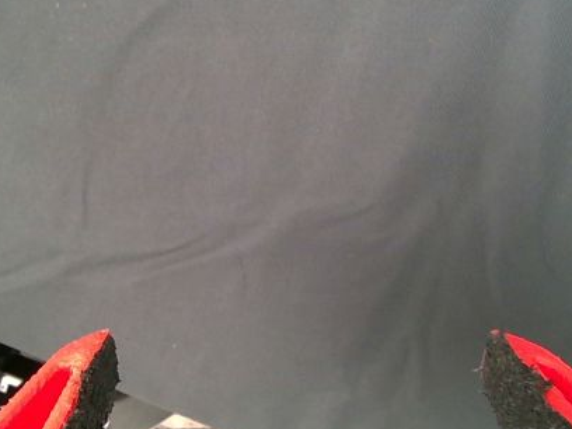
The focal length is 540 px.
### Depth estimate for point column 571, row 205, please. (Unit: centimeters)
21.7

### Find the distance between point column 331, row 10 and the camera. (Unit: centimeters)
20.3

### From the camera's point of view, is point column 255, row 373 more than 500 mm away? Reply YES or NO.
NO

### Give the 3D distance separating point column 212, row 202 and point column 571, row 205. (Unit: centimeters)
14.3

